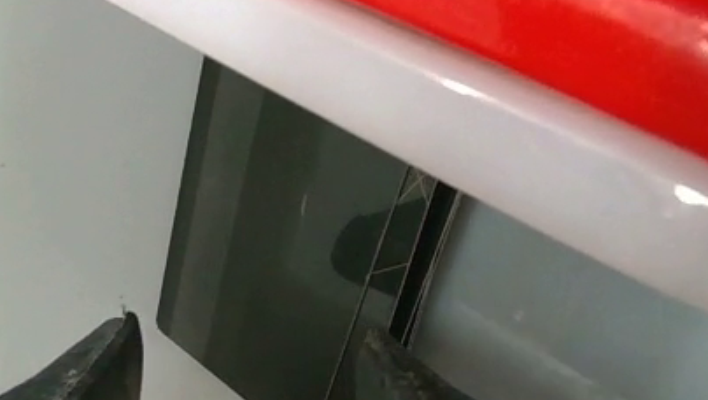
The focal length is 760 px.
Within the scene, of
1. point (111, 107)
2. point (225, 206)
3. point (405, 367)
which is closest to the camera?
point (405, 367)

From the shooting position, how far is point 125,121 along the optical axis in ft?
0.498

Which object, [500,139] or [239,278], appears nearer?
[500,139]

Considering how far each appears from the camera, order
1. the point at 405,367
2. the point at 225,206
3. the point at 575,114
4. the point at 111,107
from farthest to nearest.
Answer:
the point at 225,206 → the point at 111,107 → the point at 405,367 → the point at 575,114

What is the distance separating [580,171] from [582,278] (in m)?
0.088

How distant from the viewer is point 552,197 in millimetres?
66

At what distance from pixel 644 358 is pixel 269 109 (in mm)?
87

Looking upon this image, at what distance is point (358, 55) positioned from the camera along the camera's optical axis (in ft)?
0.241

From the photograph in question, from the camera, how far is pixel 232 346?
0.180m

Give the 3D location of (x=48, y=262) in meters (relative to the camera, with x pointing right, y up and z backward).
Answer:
(-0.064, -0.013, -0.152)

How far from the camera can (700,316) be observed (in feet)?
0.449

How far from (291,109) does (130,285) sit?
0.197 feet

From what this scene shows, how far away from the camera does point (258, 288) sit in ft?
0.567

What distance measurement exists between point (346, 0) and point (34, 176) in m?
0.088

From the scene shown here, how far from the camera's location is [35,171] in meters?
0.139

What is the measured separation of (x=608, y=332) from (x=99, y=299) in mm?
109

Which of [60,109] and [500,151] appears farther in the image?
[60,109]

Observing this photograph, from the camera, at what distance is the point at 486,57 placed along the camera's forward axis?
0.066 metres

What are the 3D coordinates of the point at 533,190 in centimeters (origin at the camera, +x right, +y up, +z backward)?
(1.5, 0.1, -6.6)

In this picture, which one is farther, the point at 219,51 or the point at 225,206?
the point at 225,206

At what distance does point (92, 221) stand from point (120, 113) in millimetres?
25

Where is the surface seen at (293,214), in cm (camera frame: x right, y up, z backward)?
(-1.3, -0.3, -16.3)

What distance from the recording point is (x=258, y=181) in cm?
16.6
